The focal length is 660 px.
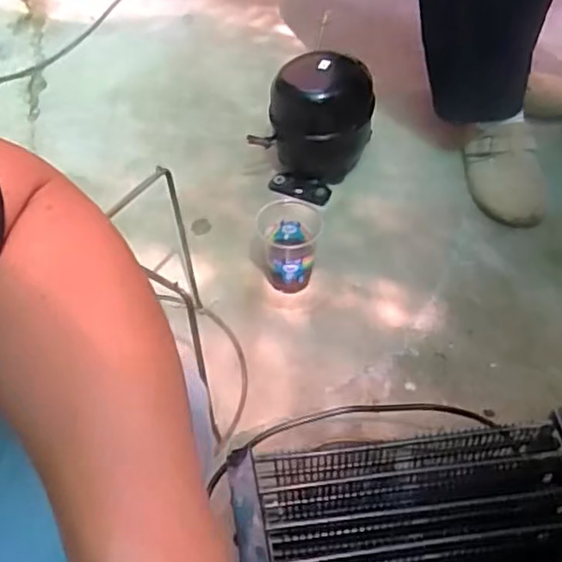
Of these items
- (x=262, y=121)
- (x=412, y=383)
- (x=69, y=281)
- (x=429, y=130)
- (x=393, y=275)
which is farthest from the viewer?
(x=429, y=130)

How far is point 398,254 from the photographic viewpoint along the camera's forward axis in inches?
36.12

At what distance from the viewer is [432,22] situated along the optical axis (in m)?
0.923

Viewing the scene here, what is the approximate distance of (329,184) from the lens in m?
1.014

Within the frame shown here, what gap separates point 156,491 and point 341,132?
0.737 metres

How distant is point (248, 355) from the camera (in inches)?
32.55

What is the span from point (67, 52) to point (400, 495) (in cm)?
108.0

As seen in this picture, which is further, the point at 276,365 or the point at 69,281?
the point at 276,365

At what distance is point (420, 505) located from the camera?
52.8cm

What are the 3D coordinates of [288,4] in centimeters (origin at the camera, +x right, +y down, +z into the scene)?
(1.7, -60.8, 143.7)

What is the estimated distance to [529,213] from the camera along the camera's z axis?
931 millimetres

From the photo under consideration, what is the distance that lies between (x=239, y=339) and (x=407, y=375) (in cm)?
21.4

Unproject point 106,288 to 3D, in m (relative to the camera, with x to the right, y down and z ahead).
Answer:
(-0.075, 0.003, 0.286)

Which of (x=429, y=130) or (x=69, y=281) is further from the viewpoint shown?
(x=429, y=130)

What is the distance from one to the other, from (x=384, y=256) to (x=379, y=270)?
2.6 cm

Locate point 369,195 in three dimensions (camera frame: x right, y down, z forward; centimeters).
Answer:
(13.5, -13.0, 100.3)

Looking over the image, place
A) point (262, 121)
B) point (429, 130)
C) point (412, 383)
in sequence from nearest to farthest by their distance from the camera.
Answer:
point (412, 383)
point (262, 121)
point (429, 130)

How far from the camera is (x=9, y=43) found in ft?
4.022

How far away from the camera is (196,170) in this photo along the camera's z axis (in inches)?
42.62

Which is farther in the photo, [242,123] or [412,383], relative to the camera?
[242,123]

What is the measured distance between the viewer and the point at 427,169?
1.035 metres

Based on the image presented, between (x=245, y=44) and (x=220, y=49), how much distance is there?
0.182 ft

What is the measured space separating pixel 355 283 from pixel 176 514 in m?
0.672
